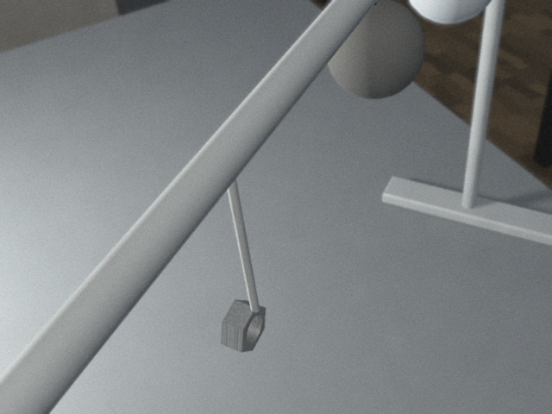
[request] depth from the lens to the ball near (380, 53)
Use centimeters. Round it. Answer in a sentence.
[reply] In this image, the depth of the ball near (380, 53) is roughly 26 centimeters.
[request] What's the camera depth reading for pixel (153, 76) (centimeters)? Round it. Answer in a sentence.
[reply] The distance from the camera to pixel (153, 76) is 88 centimeters.
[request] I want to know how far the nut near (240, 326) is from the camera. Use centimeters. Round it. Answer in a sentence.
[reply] In this image, the depth of the nut near (240, 326) is roughly 23 centimeters.
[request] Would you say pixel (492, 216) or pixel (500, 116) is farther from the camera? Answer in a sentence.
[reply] In terms of distance to the camera, between pixel (492, 216) and pixel (500, 116) the larger belongs to pixel (500, 116).
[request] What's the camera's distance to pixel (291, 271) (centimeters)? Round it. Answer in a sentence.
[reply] From the viewpoint of this photo, pixel (291, 271) is 61 centimeters away.
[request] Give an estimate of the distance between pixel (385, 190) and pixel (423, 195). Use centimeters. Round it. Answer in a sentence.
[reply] Taking depth into account, pixel (385, 190) and pixel (423, 195) are 4 centimeters apart.
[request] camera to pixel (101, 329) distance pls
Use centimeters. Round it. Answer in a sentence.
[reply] Pixel (101, 329) lies at roughly 14 centimeters from the camera.
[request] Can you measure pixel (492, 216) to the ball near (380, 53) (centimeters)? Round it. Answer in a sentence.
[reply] The vector from pixel (492, 216) to the ball near (380, 53) has a length of 40 centimeters.
